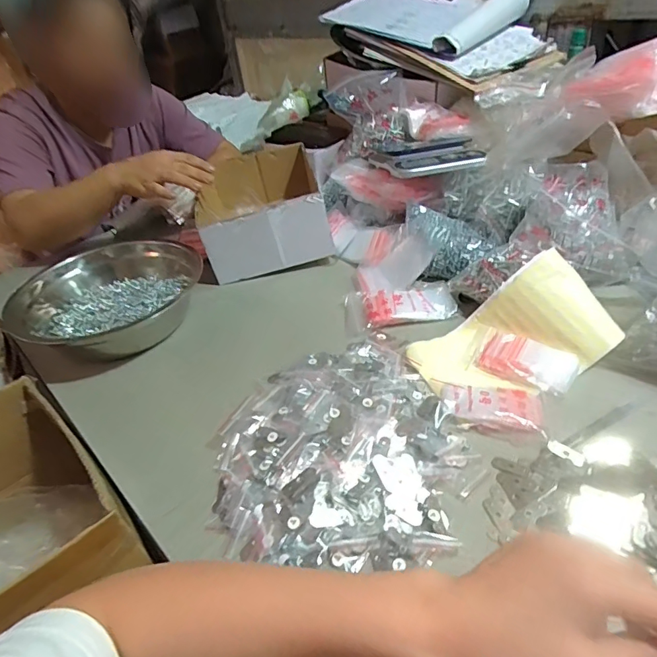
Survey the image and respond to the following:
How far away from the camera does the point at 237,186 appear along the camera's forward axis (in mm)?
885

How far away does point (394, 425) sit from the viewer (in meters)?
0.44

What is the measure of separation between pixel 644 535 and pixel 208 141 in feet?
3.41

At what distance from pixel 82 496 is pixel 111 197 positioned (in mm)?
482

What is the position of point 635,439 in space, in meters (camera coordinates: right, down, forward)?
(0.282, 0.102, 0.421)

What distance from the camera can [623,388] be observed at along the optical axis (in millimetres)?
470

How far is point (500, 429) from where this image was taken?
445mm

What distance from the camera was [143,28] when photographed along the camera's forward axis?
6.045 feet

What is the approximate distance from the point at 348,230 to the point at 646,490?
1.703ft

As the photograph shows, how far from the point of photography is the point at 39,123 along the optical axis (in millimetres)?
867

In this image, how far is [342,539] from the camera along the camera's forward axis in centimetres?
37.2

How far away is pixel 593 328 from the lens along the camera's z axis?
0.49 m

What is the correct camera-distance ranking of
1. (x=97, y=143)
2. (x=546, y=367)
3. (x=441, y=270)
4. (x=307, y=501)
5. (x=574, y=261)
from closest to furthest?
(x=307, y=501), (x=546, y=367), (x=574, y=261), (x=441, y=270), (x=97, y=143)

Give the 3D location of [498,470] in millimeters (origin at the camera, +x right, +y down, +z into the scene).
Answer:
(154, 129, 415)

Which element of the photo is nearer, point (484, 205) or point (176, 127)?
point (484, 205)

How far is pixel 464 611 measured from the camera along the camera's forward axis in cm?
25.2

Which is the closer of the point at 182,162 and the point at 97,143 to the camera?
the point at 182,162

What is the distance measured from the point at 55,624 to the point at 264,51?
1.50 m

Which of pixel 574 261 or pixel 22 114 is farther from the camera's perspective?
pixel 22 114

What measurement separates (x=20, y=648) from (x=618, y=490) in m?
0.42

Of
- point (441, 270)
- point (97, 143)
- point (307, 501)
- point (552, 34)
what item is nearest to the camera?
point (307, 501)

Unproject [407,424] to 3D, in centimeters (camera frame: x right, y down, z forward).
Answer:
(7.7, 9.4, 44.9)

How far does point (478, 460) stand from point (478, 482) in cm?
2.4
